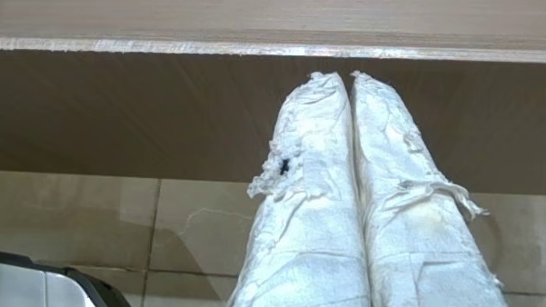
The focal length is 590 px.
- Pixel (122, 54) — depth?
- Close to 22.8 cm.
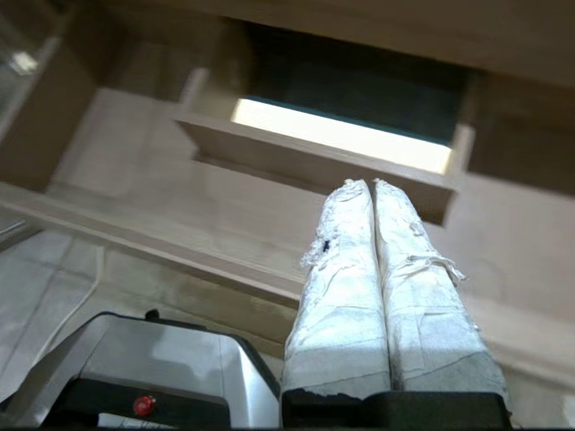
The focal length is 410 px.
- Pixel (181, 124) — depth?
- Close to 59.8 cm.
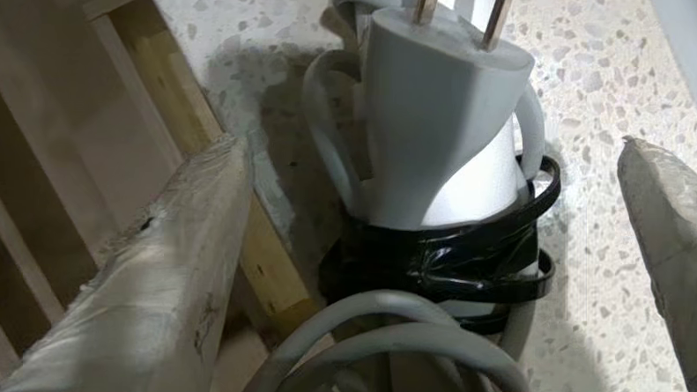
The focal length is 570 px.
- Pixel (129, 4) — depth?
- Close to 63.5 cm.
